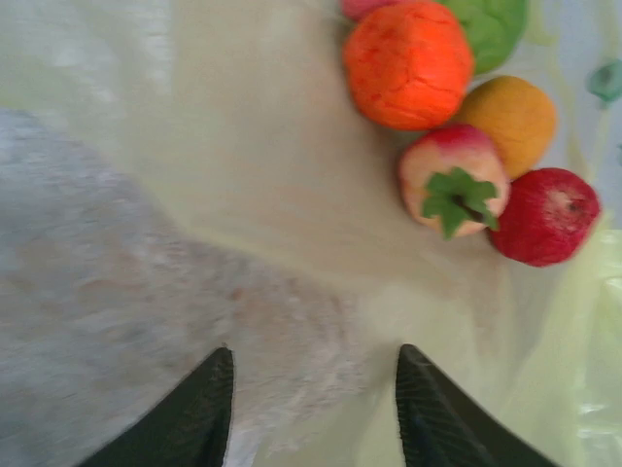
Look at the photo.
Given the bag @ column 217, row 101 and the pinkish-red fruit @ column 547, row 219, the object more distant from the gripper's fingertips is the pinkish-red fruit.
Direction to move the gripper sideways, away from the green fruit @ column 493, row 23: left.
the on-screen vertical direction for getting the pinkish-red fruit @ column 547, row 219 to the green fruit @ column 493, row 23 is up
